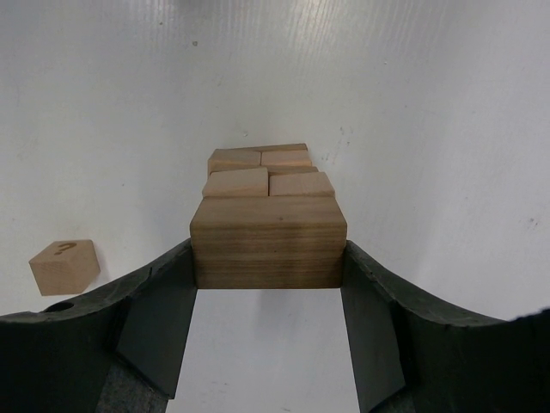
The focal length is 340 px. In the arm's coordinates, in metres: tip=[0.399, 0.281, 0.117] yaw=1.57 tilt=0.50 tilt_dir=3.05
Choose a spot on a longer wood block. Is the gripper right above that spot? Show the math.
Longer wood block: at (268, 241)
Where the gripper would land: (269, 246)
Error right in the image ~ 0.000 m
Error up in the image ~ 0.012 m
Image right, in the arm's axes = (cos(yaw), sin(yaw)) = (cos(1.57), sin(1.57)) = (0.001, 1.000)
Image up, in the arm's axes = (-sin(yaw), cos(yaw)) = (-1.000, 0.001)
Move = error right * image right + error up * image up = 0.000 * (0.001, 1.000) + 0.012 * (-1.000, 0.001) = (-0.012, 0.000) m
Target = tip + move = (0.399, 0.281) + (-0.012, 0.000) = (0.387, 0.281) m
Length of the move = sqrt((-0.012)**2 + 0.000**2) = 0.012 m
Lined up (within 0.02 m)? 0.012 < 0.02, so yes
